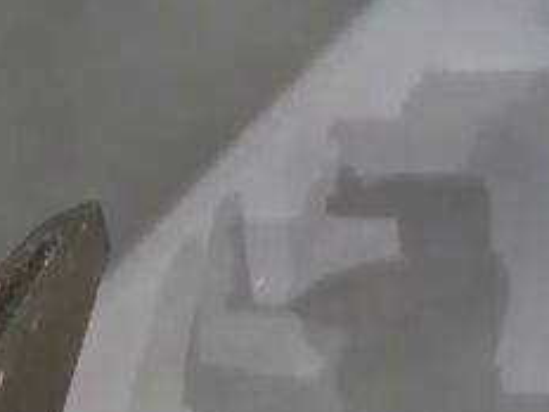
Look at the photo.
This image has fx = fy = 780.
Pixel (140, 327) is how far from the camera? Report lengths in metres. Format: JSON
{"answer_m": 0.218}

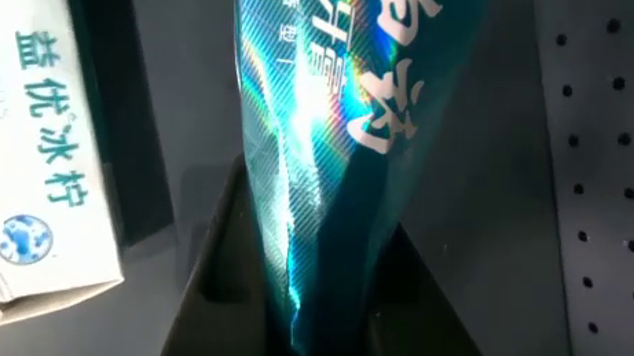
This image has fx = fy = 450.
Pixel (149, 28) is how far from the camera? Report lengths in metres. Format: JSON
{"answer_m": 0.168}

